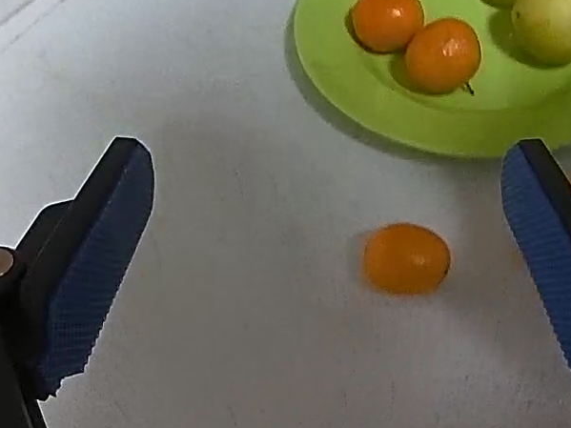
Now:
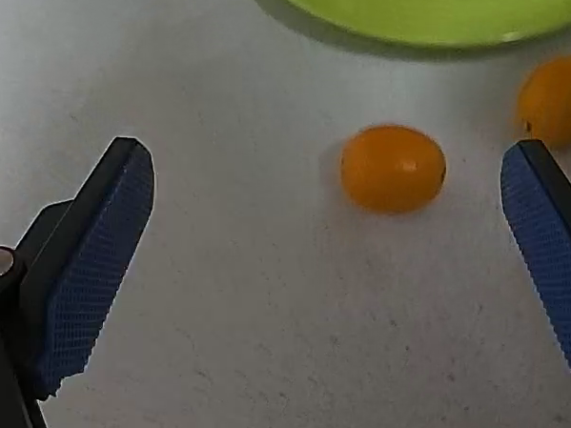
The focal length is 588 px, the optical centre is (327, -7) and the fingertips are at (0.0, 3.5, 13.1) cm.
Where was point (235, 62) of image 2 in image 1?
[279, 146]
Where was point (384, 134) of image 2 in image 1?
[403, 231]
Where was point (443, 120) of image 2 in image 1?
[457, 223]
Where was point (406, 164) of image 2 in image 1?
[417, 258]
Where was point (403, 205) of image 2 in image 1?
[412, 290]
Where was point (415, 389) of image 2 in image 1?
out of view
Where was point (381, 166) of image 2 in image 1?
[397, 257]
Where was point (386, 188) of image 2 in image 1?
[399, 275]
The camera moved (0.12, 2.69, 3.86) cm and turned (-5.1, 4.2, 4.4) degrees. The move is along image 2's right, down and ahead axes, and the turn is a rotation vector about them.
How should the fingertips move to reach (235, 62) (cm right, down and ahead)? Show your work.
In image 1: (279, 146)
Lens distortion: too large to triangulate
Depth by eye ≈ 26.5 cm
Right of the camera = (x - centre x) × depth / focal length = (235 - 327) × 26.5 / 588 = -4.1 cm
Down from the camera = (y - centre y) × depth / focal length = (62 - (-7)) × 26.5 / 588 = 3.1 cm
Offset = (right, down, depth) - fingertips = (-4.1, 3.1, 26.5) - (0.0, 3.5, 13.1) = (-4.1, -0.4, 13.4) cm
Would the fingertips close on that exact spot? no
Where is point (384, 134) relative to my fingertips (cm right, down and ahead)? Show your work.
In image 1: (403, 231)
Lens distortion: too large to triangulate
Depth by eye ≈ 19.6 cm
Right of the camera = (x - centre x) × depth / focal length = (384 - 327) × 19.6 / 588 = 1.9 cm
Down from the camera = (y - centre y) × depth / focal length = (134 - (-7)) × 19.6 / 588 = 4.7 cm
Offset = (right, down, depth) - fingertips = (1.9, 4.7, 19.6) - (0.0, 3.5, 13.1) = (1.9, 1.2, 6.5) cm
Would the fingertips close on that exact spot? no
